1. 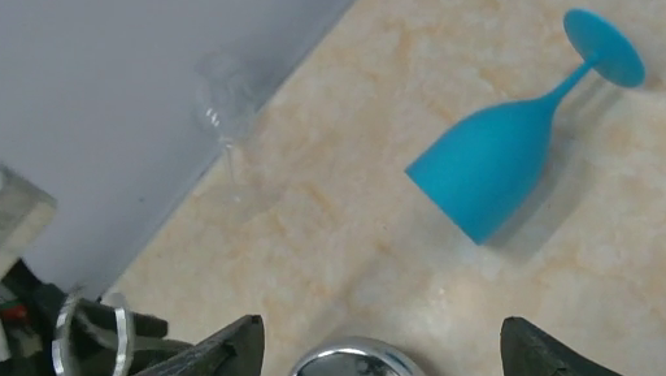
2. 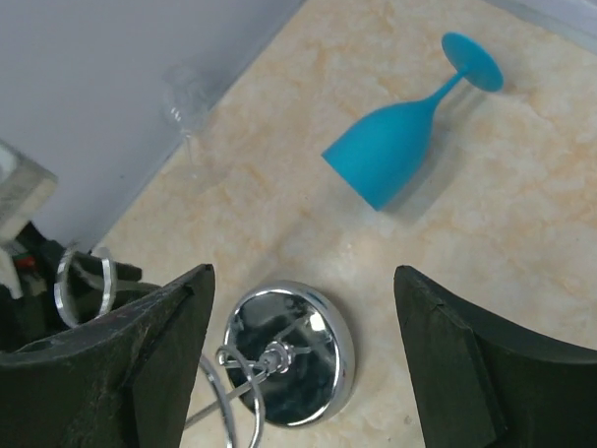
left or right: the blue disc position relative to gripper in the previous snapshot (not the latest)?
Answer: right
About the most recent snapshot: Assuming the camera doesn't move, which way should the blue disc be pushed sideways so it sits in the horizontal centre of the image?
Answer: left
